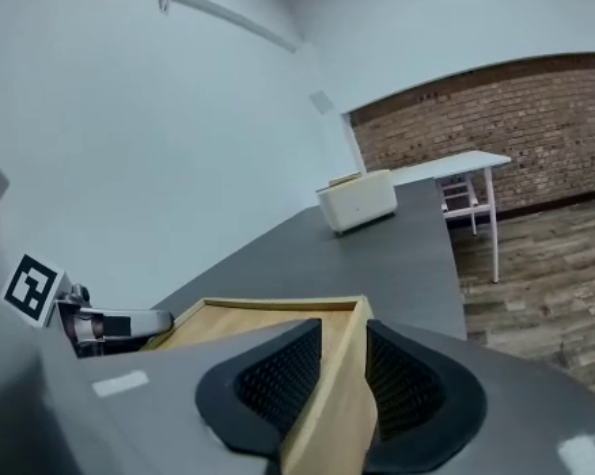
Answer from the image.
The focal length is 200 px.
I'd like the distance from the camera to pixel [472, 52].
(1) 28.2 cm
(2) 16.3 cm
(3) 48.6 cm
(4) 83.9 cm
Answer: 4
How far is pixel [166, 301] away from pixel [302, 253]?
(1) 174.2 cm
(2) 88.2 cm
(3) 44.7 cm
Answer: 3
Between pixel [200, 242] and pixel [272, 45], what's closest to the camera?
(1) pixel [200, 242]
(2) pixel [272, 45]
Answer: 1
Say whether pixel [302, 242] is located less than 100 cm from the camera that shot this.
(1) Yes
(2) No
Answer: 1
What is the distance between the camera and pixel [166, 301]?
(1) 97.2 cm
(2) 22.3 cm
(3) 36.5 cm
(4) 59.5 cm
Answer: 4
